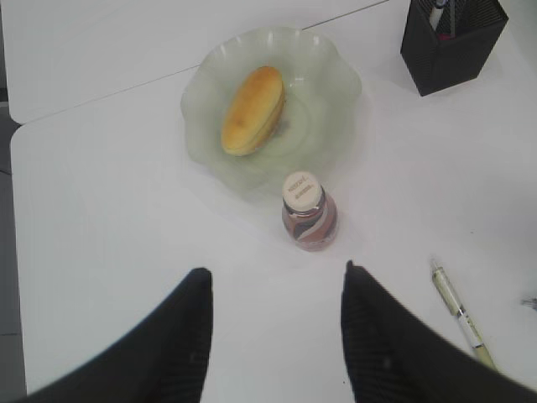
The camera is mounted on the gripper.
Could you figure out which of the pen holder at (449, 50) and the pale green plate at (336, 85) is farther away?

The pale green plate.

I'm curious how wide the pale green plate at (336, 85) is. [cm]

20.2 cm.

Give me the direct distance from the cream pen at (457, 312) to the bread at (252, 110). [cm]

31.2 cm.

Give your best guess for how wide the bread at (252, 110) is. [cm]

6.1 cm.

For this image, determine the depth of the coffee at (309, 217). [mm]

365 mm.

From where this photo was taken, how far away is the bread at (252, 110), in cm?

48.1 cm.

